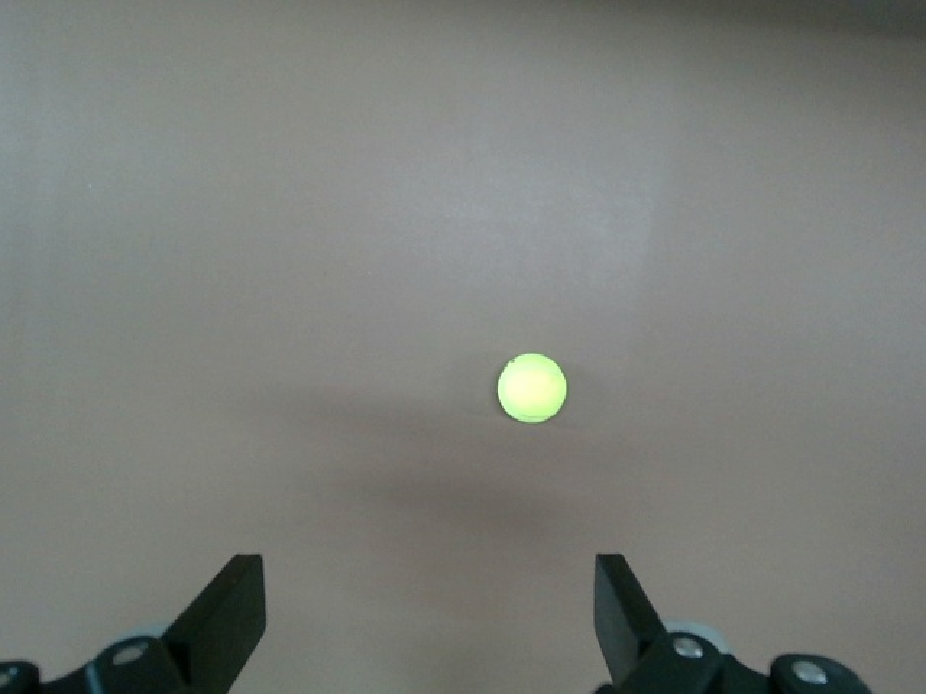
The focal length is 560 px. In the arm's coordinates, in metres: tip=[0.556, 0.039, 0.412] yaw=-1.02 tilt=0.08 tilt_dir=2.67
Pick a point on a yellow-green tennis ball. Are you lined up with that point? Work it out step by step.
Yellow-green tennis ball: pixel (531, 382)
Spot straight below the gripper: (484, 362)
Error right in the picture ≈ 0.046 m
Error up in the picture ≈ -0.013 m
Picture right, in the arm's axes = (cos(yaw), sin(yaw)) = (cos(-1.02), sin(-1.02)) = (0.523, -0.852)
Picture up, in the arm's axes = (-sin(yaw), cos(yaw)) = (0.852, 0.523)
Move = error right · picture right + error up · picture up = 0.046 · (0.523, -0.852) + (-0.013) · (0.852, 0.523) = (0.013, -0.046) m
Target = tip + move = (0.556, 0.039) + (0.013, -0.046) = (0.569, -0.007) m
Length of the move = √(0.013² + (-0.046)²) = 0.048 m
Lined up (within 0.02 m)? 0.048 ≥ 0.02, so no
